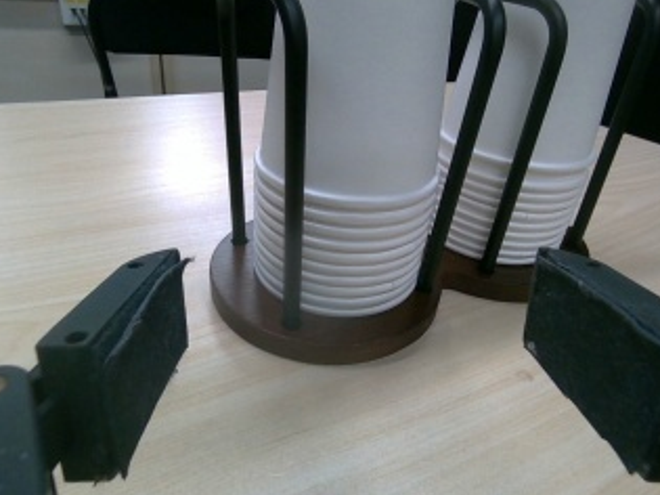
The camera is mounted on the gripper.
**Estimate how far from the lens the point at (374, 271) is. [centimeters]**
Around 17.7 centimeters.

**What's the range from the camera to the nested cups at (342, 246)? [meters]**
The depth is 0.167 meters.

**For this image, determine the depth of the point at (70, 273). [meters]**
It's 0.210 meters away.

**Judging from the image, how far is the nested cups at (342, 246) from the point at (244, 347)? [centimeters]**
Roughly 5.8 centimeters.

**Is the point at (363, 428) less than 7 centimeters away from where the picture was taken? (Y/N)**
N.

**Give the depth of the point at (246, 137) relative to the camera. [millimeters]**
I'd estimate 388 millimeters.

